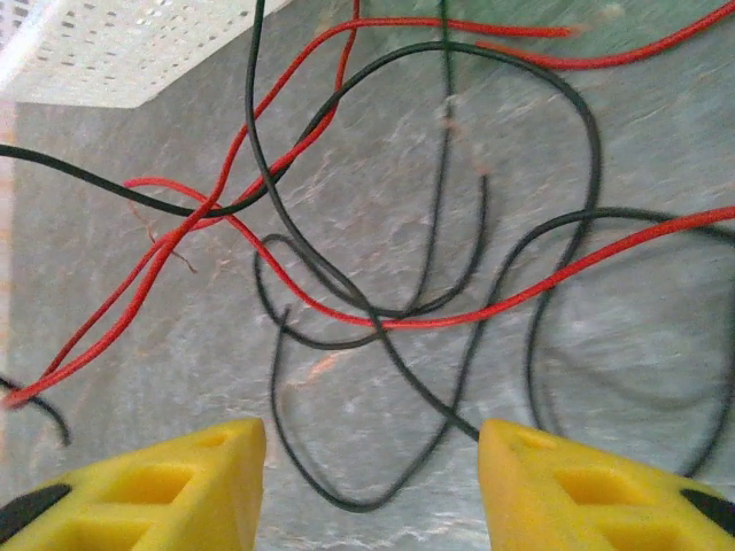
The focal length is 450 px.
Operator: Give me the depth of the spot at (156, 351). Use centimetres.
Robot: 32.6 centimetres
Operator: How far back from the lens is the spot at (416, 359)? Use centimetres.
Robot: 19.3 centimetres
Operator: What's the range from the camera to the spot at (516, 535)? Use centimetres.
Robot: 7.2 centimetres
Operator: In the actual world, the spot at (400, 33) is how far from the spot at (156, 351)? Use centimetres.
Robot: 26.8 centimetres
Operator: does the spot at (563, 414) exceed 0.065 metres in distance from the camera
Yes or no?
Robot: yes
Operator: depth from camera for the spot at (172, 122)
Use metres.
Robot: 0.331 metres
